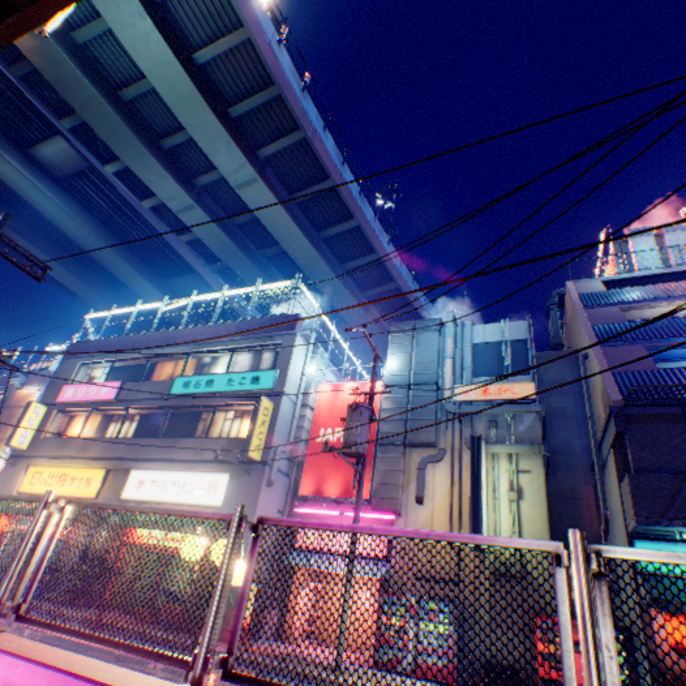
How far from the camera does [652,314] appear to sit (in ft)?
56.6

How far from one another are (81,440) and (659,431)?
23531 millimetres

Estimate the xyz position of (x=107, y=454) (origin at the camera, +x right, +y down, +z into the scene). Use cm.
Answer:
(-1102, 528, 1929)

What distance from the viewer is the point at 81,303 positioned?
153ft

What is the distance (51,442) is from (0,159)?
21001mm

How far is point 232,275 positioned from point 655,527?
34.2 meters

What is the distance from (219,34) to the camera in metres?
21.4

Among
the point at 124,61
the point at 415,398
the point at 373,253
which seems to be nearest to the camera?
the point at 415,398

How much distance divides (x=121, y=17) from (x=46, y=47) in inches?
190

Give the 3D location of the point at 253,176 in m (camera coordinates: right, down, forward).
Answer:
(-5.42, -9.96, 26.03)

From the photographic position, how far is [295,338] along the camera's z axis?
1872cm

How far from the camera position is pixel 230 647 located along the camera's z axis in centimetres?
302

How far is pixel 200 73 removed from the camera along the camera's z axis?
886 inches

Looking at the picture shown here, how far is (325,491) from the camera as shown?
52.1ft

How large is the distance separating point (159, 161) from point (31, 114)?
32.0 feet

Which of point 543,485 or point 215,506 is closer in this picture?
point 543,485

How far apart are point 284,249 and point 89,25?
15226mm

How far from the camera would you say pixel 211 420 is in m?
18.1

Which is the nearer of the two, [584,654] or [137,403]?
[584,654]

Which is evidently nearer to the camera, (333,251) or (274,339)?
(274,339)

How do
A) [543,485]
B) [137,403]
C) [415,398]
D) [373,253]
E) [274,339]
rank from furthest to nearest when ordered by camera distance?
1. [373,253]
2. [137,403]
3. [274,339]
4. [415,398]
5. [543,485]

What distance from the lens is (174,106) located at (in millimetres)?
23052

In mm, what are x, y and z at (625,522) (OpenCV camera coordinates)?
(7386, 4722, 10589)
